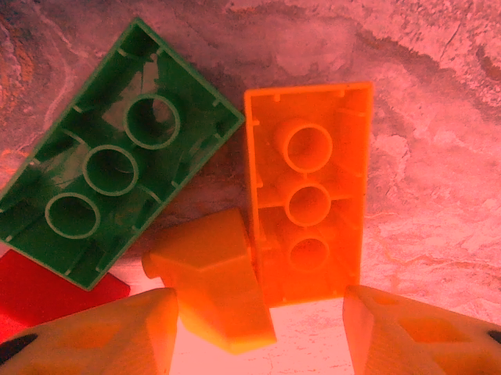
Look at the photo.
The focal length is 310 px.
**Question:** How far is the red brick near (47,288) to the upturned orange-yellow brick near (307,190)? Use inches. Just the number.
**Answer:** 3.2

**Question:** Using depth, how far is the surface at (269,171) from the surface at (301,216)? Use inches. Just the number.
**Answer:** 0.6

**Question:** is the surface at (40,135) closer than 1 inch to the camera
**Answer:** nope

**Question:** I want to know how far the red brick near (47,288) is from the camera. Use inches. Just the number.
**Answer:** 3.4

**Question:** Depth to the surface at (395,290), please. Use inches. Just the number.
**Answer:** 5.0

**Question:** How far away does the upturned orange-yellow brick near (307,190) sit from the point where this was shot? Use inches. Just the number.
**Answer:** 3.6

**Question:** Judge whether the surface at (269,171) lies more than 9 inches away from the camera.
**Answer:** nope

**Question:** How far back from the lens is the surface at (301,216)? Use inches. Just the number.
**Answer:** 3.5

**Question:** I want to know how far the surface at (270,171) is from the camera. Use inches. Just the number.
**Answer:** 3.7

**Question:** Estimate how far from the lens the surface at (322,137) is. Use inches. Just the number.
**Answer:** 3.2

